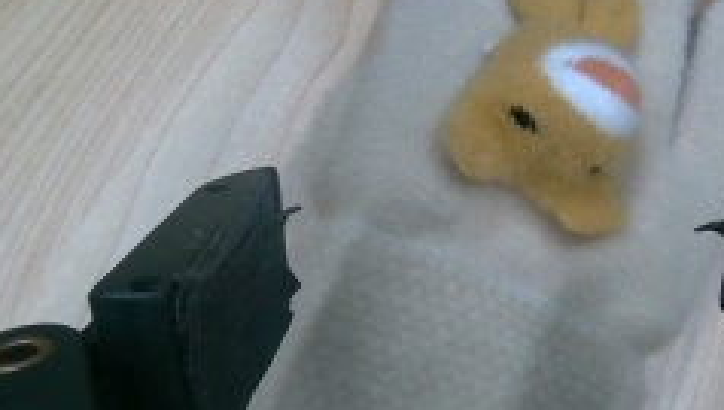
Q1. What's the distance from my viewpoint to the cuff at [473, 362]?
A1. The camera is 4.9 inches from the cuff at [473, 362].

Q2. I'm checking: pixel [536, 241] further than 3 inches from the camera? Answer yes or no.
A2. yes

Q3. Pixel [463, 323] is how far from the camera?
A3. It's 5.0 inches away.

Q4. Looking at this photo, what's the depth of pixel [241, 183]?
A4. The depth is 4.0 inches.

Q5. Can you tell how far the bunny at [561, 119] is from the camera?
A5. Close to 4.7 inches.

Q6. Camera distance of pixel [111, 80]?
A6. Roughly 7.4 inches from the viewpoint.

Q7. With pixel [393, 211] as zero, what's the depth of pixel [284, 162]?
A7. By about 1.6 inches.

